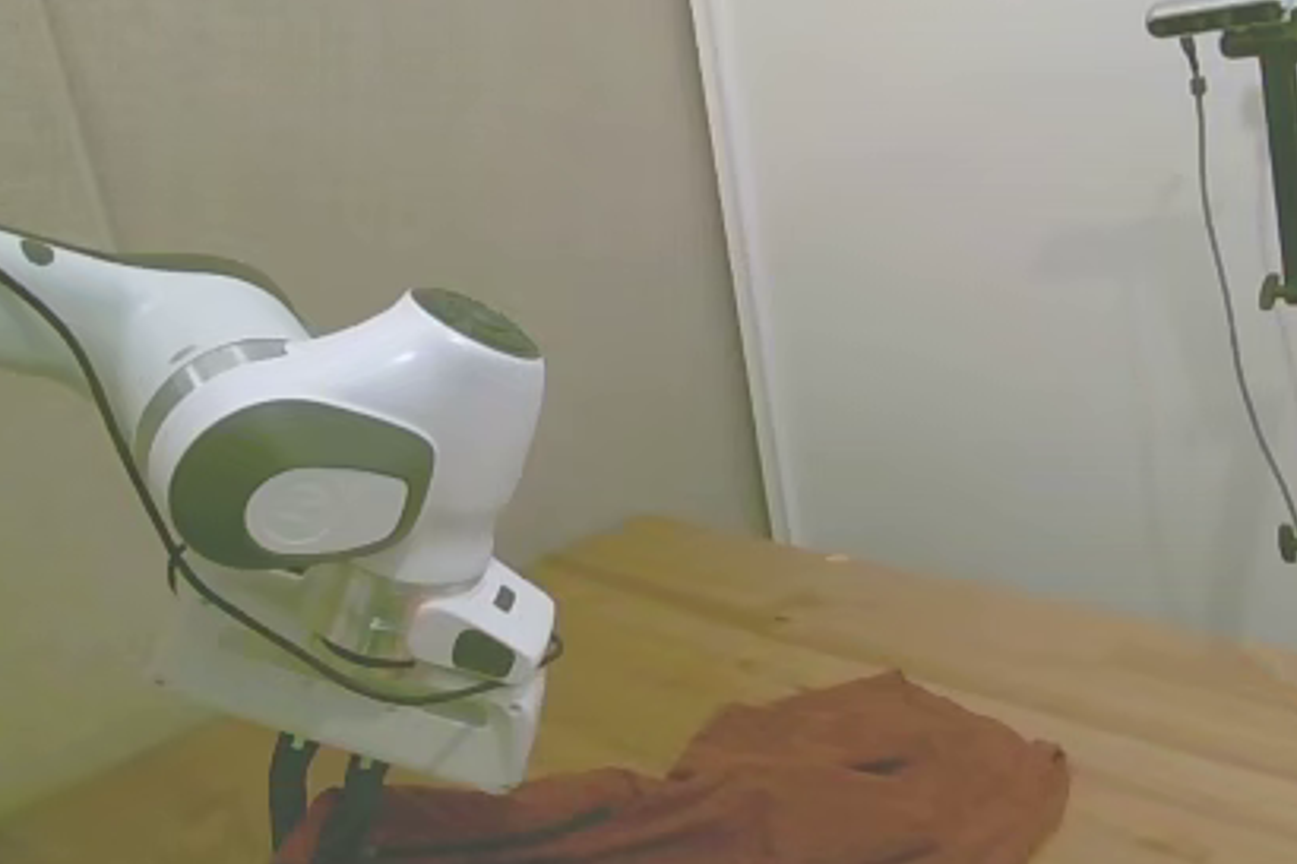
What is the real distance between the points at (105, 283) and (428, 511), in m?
0.178
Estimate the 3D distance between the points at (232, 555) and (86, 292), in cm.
14.2
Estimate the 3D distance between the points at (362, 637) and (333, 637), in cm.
1.5
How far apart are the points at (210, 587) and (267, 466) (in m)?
0.158
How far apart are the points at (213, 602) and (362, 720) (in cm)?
9.8
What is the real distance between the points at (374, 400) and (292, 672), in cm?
18.8
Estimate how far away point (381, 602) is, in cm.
61.3
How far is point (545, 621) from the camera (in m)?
0.676
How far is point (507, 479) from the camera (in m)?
0.623
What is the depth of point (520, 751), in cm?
66.9
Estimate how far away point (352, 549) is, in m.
0.561
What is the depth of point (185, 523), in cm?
52.5
